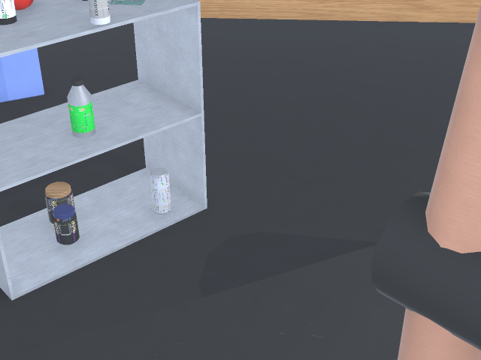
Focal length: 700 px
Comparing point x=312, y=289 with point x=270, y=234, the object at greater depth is point x=270, y=234.
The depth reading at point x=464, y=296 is 540 mm.
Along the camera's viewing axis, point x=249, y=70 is 3038 mm out.
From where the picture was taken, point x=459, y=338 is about 584 mm away.
